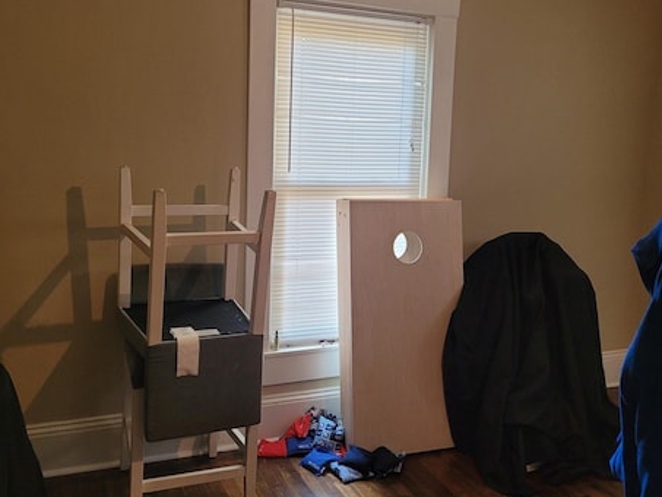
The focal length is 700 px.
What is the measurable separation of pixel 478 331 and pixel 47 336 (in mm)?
1729

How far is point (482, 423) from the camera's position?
2.86 m

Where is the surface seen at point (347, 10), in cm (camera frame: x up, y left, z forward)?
(102, -7, 297)

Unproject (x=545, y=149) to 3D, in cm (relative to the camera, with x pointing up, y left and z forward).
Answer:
(50, -108, 348)

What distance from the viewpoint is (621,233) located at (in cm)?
376

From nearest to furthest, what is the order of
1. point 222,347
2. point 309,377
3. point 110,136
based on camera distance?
point 222,347
point 110,136
point 309,377

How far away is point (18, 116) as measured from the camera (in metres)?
2.52

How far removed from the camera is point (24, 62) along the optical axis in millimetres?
2497

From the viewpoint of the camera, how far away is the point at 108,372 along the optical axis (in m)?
2.79

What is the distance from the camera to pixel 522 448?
279cm

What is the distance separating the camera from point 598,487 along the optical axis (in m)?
2.79

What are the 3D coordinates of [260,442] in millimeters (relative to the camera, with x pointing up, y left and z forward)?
(-838, 303, 3054)

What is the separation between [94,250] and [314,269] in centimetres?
94

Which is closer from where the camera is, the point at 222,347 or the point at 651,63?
the point at 222,347

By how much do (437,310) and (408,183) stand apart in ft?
2.02

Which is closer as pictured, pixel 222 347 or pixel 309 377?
pixel 222 347

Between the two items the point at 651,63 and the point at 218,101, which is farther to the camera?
the point at 651,63

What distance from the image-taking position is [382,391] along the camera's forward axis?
2.98 metres

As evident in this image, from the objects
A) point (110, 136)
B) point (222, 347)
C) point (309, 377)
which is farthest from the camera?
point (309, 377)

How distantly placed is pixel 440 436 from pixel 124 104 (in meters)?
1.90

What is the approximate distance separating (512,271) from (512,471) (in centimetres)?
82

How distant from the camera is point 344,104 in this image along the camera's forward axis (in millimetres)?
3047

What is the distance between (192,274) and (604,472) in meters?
1.87
